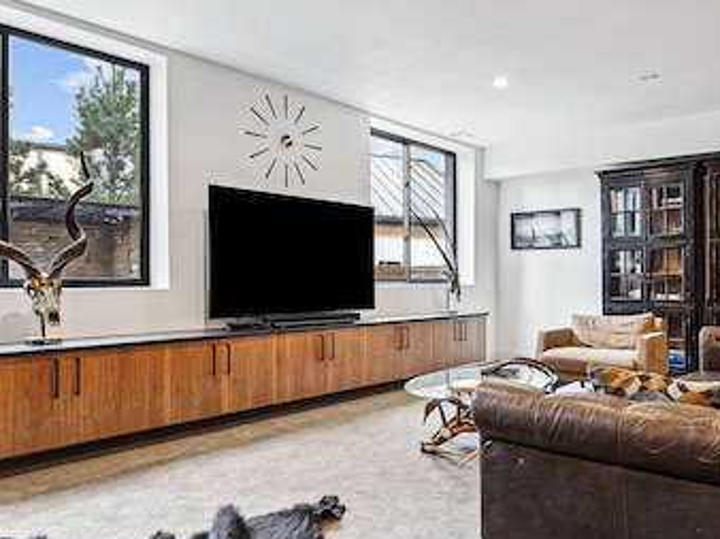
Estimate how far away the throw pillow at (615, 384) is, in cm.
221.1
